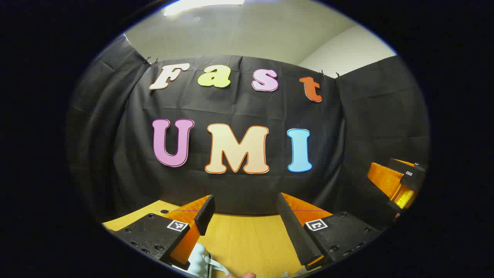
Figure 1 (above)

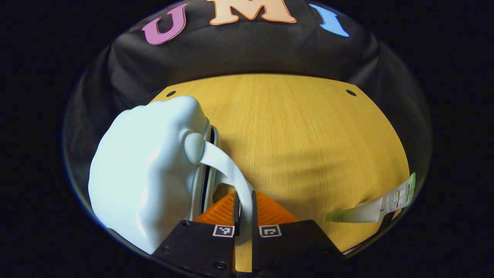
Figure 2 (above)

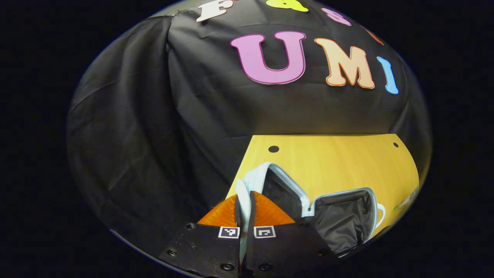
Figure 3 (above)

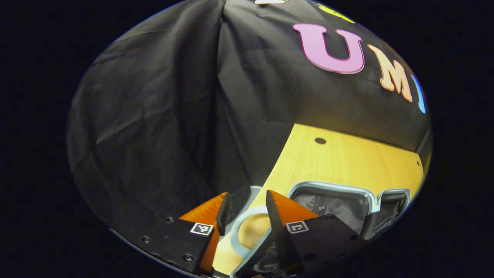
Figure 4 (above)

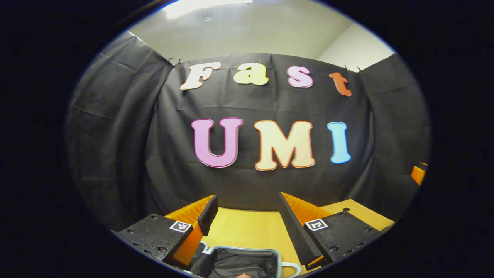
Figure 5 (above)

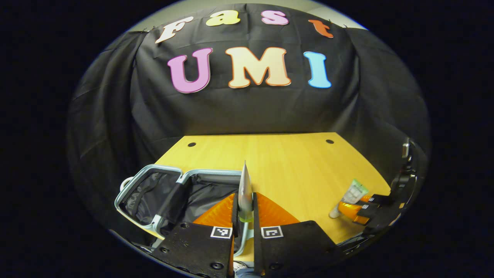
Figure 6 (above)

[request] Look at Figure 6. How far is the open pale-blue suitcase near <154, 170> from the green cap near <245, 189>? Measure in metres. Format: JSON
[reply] {"result_m": 0.483}
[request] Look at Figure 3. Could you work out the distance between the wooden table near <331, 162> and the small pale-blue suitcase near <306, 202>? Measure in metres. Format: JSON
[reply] {"result_m": 0.267}
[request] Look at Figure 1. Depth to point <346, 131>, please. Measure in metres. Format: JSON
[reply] {"result_m": 0.639}
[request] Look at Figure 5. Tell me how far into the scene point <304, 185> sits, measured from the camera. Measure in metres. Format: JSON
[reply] {"result_m": 0.580}
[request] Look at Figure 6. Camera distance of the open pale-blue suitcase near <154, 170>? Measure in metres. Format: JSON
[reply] {"result_m": 0.396}
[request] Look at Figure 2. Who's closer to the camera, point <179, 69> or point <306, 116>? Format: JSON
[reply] {"result": "point <306, 116>"}
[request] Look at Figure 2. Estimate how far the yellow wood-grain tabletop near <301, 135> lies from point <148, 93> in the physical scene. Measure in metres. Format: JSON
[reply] {"result_m": 0.871}
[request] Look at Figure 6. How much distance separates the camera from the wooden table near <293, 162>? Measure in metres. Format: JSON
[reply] {"result_m": 0.508}
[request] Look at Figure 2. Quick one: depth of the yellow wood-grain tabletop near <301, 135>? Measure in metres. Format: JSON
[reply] {"result_m": 0.256}
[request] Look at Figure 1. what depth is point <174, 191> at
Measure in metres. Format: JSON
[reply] {"result_m": 0.584}
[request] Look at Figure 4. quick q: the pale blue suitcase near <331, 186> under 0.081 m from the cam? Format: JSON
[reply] {"result": false}
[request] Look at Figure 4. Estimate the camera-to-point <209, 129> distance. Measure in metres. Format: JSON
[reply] {"result_m": 0.541}
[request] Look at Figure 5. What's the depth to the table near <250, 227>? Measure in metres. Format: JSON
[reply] {"result_m": 0.454}
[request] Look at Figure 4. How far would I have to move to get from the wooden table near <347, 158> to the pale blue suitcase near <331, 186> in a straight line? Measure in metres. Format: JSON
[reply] {"result_m": 0.239}
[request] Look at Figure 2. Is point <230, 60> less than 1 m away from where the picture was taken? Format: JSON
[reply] {"result": true}
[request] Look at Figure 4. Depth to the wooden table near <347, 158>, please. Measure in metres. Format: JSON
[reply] {"result_m": 0.337}
